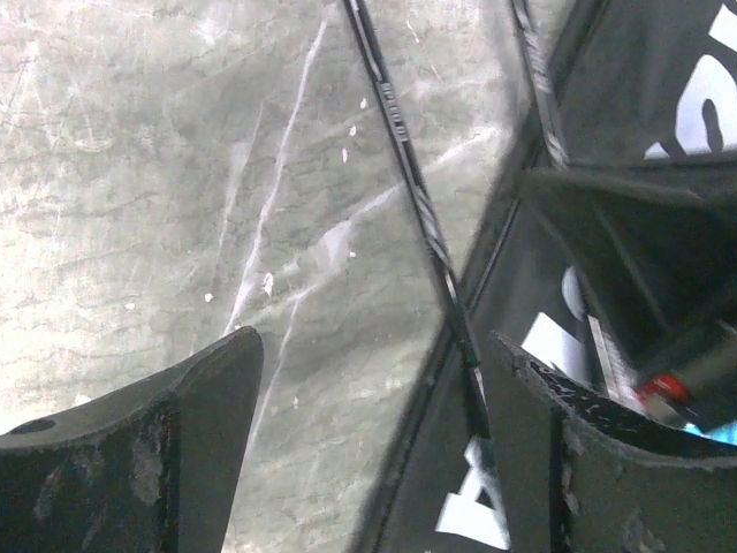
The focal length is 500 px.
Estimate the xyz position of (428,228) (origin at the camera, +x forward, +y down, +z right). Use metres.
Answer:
(0.193, -0.019, 0.024)

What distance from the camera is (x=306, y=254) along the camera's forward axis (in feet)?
0.58

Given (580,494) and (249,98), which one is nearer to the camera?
(580,494)

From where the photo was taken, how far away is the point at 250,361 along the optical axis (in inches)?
5.31

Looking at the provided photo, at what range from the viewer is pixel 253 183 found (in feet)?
0.54

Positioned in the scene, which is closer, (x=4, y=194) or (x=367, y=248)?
(x=4, y=194)

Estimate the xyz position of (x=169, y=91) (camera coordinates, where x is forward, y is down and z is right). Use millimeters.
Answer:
(152, -56, -60)

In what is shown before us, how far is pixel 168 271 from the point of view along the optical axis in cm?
16.0

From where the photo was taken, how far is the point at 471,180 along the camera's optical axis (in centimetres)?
19.9

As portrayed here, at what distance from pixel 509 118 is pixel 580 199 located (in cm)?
5.5

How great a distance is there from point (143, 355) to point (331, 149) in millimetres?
92

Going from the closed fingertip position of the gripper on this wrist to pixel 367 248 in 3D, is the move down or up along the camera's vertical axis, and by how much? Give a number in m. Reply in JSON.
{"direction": "up", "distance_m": 0.029}

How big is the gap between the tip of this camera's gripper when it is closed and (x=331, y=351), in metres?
0.04

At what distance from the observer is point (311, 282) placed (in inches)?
7.03

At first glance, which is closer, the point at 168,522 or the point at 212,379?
the point at 168,522

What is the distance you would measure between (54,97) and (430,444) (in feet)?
0.57

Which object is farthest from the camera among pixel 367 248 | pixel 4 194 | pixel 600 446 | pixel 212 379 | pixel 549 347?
pixel 549 347

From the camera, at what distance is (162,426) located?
0.08m

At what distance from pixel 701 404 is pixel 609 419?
0.08 meters

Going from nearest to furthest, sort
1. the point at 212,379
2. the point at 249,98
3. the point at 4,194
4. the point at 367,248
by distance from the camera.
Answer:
the point at 212,379
the point at 4,194
the point at 249,98
the point at 367,248

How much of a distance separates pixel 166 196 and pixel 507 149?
0.433ft

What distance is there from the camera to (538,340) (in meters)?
0.22

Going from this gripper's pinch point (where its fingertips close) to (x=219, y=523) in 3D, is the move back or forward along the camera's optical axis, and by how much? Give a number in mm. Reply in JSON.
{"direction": "back", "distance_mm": 37}

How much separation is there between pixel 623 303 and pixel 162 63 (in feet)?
0.54

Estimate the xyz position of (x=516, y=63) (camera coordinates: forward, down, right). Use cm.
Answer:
(19.9, -8.6, 6.0)

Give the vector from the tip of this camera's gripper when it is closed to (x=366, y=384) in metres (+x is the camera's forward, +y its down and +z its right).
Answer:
(0.044, 0.023, -0.001)

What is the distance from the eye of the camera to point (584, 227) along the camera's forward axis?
168 millimetres
